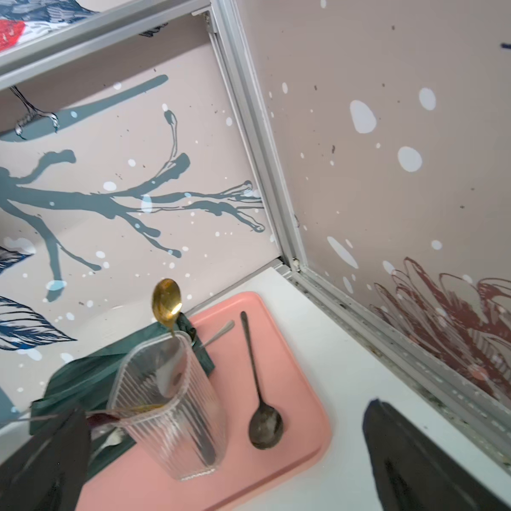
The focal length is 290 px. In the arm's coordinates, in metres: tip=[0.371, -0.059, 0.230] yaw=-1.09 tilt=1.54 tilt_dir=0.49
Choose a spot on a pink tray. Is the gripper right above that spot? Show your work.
Pink tray: at (230, 405)
Spot straight below the gripper: below the picture
Offset right in the picture ≈ -0.073 m
Offset up in the picture ≈ 0.165 m
Picture right, in the arm's axes = (cos(yaw), sin(yaw)) = (cos(-1.09), sin(-1.09)) = (0.462, -0.887)
Picture up, in the arm's axes = (-sin(yaw), cos(yaw)) = (0.887, 0.462)
Move = offset right · picture right + offset up · picture up = -0.073 · (0.462, -0.887) + 0.165 · (0.887, 0.462) = (0.113, 0.141) m
Goal = tip + move = (0.371, -0.059) + (0.113, 0.141) = (0.484, 0.082) m
Length of the move = √(0.113² + 0.141²) = 0.181 m
Lined up (within 0.02 m)? 0.181 ≥ 0.02, so no
